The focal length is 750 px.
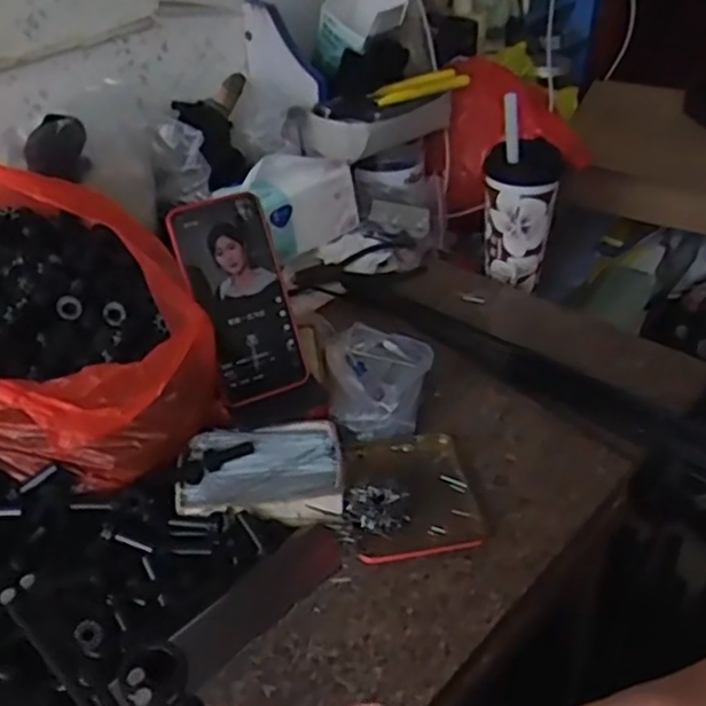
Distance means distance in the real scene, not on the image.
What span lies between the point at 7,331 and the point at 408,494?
12.83 inches

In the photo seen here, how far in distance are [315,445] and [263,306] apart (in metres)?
0.122

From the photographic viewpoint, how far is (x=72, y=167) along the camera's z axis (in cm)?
73.9

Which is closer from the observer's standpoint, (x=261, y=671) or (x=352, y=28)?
(x=261, y=671)

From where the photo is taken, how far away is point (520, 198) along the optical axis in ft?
2.683

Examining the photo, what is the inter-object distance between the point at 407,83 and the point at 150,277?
1.750 feet

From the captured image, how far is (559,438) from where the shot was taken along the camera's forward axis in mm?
651

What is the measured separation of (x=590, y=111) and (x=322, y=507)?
83.8 centimetres

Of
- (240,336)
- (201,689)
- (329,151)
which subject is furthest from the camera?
(329,151)

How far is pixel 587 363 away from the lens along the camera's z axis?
0.718 metres

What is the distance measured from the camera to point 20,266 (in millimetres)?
581

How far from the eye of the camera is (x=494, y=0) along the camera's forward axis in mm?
1208

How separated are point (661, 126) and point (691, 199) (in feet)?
0.633

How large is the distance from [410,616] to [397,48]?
2.433ft

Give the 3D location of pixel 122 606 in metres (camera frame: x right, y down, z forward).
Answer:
(-0.155, 0.171, 0.505)

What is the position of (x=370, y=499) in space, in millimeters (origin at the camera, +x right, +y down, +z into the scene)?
(14, 114, 585)

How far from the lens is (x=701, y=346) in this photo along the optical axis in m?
1.356

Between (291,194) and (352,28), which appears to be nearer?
(291,194)

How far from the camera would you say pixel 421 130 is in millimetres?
968

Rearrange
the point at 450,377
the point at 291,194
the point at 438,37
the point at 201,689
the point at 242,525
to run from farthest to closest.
the point at 438,37 > the point at 291,194 > the point at 450,377 > the point at 242,525 > the point at 201,689

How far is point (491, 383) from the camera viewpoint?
70.0 cm

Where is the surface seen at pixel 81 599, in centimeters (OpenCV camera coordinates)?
(-17.8, 16.3, 49.5)

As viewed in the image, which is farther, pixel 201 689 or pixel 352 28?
pixel 352 28
